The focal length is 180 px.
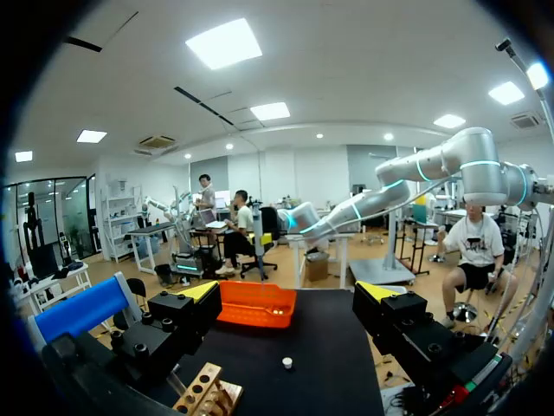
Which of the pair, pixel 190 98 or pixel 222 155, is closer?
pixel 190 98

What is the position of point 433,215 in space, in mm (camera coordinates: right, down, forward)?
(3195, -23, 3034)

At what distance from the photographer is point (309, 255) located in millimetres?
2466

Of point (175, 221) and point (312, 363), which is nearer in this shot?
point (312, 363)

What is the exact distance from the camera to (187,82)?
5.009 feet

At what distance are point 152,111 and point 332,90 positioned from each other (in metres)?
2.713

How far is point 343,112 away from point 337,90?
861 millimetres

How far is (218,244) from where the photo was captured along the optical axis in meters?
2.969

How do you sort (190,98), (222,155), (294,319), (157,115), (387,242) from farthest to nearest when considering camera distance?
1. (222,155)
2. (387,242)
3. (157,115)
4. (190,98)
5. (294,319)

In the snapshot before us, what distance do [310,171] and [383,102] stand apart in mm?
3099

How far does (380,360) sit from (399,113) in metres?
3.803

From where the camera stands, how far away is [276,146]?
5137mm

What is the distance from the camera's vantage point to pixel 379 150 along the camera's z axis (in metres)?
4.887

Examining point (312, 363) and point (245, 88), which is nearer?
point (312, 363)

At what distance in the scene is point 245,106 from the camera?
2549mm

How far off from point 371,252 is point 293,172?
3.129m

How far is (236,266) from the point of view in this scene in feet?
8.613

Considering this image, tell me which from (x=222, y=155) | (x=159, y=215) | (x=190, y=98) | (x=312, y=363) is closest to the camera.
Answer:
(x=312, y=363)

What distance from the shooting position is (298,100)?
253.6cm

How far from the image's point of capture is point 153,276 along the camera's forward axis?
2.381 meters

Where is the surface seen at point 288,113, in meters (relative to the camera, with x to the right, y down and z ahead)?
(0.058, -1.837, 2.906)

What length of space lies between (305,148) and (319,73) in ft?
11.347

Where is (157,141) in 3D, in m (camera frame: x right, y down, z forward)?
(-2.842, -1.667, 3.126)
